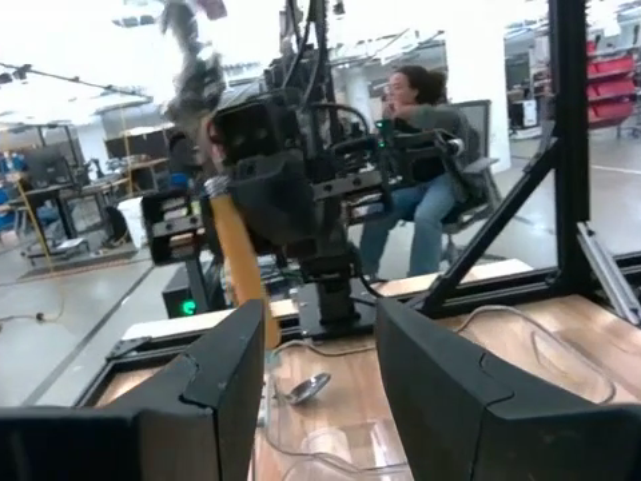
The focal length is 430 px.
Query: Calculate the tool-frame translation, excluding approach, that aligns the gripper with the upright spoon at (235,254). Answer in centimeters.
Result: left 4.1, down 4.3
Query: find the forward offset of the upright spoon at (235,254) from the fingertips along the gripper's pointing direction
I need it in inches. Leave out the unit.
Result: 6.1
